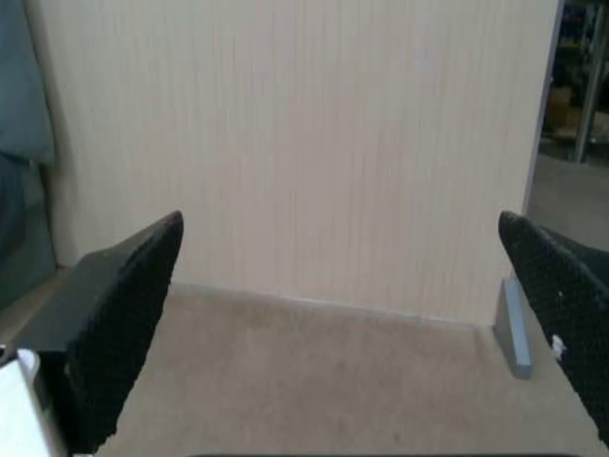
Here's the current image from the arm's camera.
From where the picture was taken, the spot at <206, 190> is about 93.2cm away.
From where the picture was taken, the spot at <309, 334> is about 87.9cm away.
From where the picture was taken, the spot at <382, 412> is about 69.7cm away.
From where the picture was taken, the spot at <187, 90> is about 85.7cm away.
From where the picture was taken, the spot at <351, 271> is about 92.9cm away.
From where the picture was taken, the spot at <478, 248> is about 85.1cm away.
